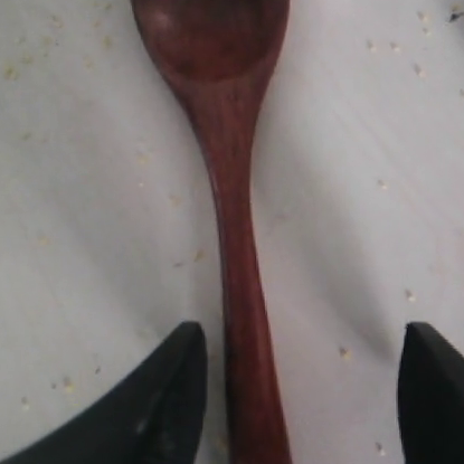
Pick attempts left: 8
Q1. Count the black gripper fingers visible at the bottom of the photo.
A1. Two fingers

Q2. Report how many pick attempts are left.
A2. 8 attempts

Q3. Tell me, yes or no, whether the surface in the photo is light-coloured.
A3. Yes, it is.

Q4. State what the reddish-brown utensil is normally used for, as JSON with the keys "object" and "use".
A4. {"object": "spoon", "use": "eating, stirring or scooping food"}

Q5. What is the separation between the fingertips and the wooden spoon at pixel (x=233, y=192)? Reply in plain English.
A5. Distance from the fingertips to the wooden spoon at pixel (x=233, y=192): 45 mm.

